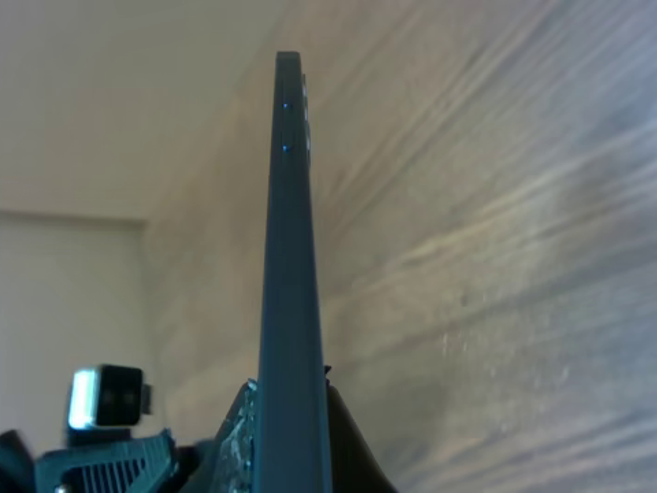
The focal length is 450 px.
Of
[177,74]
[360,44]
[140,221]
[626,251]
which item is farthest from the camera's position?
[140,221]

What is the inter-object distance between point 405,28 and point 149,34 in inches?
13.36

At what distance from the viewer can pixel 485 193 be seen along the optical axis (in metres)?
0.36

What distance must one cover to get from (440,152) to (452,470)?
0.898 ft

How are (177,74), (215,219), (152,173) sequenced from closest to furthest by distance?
(177,74), (215,219), (152,173)

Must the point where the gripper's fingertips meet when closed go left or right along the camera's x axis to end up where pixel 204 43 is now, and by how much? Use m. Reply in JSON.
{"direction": "left", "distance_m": 0.164}

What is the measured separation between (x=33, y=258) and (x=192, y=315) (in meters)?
0.38

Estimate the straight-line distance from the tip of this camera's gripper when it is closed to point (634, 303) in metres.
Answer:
0.27

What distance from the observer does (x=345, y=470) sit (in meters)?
0.07

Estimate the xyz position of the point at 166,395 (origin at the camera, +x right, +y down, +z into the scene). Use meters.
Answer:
(-0.331, 0.303, 0.888)

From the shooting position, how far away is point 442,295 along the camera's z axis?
0.39m

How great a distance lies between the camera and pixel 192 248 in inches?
31.63

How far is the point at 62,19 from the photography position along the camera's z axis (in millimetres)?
509

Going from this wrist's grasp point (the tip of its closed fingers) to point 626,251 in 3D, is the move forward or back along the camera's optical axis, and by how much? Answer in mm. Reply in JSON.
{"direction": "forward", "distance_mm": 195}

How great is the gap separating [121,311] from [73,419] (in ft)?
2.30

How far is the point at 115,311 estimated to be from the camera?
3.070ft

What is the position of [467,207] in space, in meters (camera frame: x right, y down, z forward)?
(0.115, -0.033, 0.376)

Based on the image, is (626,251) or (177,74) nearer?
(626,251)

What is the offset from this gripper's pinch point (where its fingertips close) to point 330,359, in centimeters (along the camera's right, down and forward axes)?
(0.7, 9.3, 40.9)

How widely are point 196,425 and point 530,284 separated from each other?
0.65 meters

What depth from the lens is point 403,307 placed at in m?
0.42

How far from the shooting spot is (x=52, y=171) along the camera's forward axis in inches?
29.28

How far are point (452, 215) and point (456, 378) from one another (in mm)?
138

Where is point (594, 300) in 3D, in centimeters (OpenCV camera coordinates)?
(17.6, 3.6, 30.3)

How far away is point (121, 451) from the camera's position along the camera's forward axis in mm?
230

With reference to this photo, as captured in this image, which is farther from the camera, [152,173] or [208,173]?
[152,173]

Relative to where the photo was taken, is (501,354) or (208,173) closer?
(501,354)
